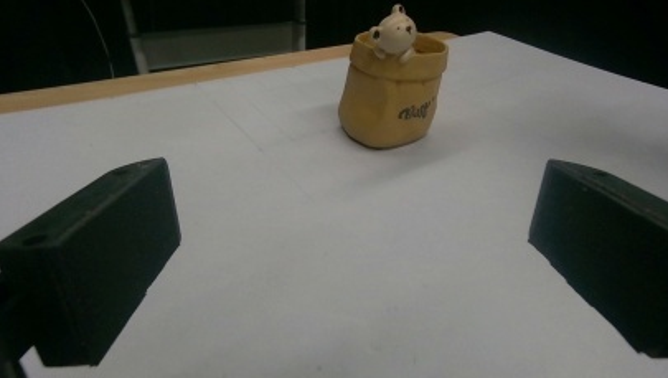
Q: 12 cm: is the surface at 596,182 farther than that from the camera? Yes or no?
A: No.
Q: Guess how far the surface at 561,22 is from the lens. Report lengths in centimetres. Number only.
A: 113
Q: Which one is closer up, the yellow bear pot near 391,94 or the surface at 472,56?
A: yellow bear pot near 391,94
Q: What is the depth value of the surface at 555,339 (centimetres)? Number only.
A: 17
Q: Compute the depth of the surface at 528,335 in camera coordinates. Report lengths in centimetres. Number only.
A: 17
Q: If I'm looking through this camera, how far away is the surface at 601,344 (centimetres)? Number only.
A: 17
